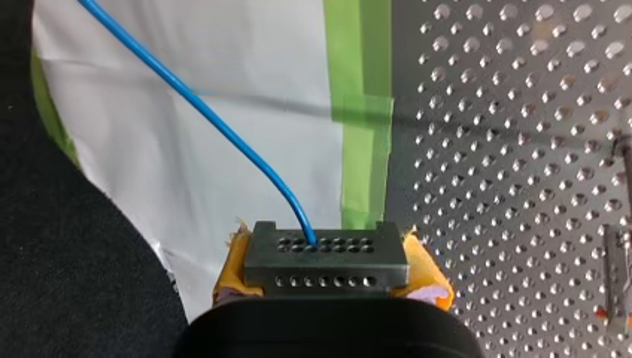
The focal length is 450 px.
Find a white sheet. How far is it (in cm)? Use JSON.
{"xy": [224, 202], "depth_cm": 49.4}
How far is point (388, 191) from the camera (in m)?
0.374
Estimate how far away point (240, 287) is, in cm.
11.6
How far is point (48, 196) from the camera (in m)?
0.557
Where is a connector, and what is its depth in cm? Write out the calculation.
Pixel: (325, 252)
Endpoints: (245, 258), (404, 258)
Apparent size = 404 - 245 = 159 px
Real size: about 4.1 cm
Distance from the camera = focal length * real size / apparent size = 450 * 4.1 / 159 = 11.6 cm
